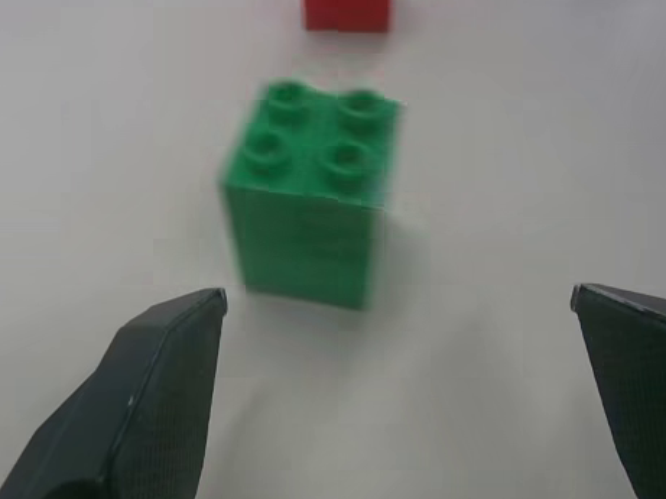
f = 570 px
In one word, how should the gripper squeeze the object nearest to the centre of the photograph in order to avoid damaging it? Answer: Gently
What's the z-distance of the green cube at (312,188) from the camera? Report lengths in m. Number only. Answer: 0.105
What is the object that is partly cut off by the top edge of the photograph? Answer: A red block
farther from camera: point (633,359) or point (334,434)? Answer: point (334,434)
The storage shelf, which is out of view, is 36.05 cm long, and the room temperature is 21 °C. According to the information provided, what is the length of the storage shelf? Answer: The storage shelf is 36.05 cm long.
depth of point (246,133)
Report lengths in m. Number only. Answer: 0.113
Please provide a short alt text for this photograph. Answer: A green studded block stands on a pale surface between two dark gripper fingers.
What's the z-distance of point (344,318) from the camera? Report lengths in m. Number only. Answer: 0.125
